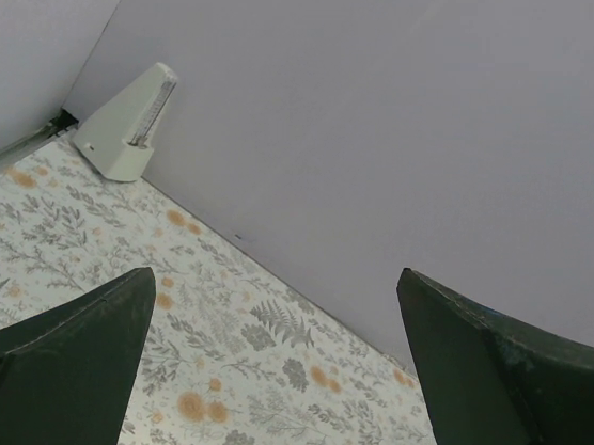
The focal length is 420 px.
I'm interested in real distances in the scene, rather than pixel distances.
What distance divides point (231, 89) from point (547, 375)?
2.356ft

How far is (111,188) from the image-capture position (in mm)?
696

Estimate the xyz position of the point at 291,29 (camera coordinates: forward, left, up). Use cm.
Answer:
(67.3, 1.0, 30.9)

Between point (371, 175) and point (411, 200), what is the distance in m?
0.096

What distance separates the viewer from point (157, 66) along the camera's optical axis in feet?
2.185

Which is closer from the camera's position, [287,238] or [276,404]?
[276,404]

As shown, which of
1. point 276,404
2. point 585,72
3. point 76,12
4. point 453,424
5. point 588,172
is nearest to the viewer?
point 453,424

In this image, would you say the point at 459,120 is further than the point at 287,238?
No

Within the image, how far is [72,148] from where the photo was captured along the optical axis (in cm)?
69.1

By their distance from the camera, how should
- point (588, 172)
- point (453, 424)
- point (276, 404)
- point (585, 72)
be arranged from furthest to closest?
1. point (588, 172)
2. point (585, 72)
3. point (276, 404)
4. point (453, 424)

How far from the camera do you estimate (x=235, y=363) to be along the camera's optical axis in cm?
62.8

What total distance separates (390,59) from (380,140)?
0.137 m

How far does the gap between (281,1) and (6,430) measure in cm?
69.8

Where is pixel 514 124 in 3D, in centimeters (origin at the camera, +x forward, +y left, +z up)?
(73.0, -37.2, 16.8)

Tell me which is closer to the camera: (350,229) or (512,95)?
(512,95)

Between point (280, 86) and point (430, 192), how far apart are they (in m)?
0.341

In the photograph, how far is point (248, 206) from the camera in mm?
833

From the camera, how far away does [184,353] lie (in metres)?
0.573

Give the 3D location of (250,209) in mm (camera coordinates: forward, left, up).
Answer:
(836, 93, 25)

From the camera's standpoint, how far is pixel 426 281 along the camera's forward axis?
5.07 inches

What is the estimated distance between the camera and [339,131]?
75.3 cm

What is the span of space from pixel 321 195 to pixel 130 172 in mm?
351

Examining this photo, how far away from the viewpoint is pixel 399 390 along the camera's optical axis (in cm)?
91.6
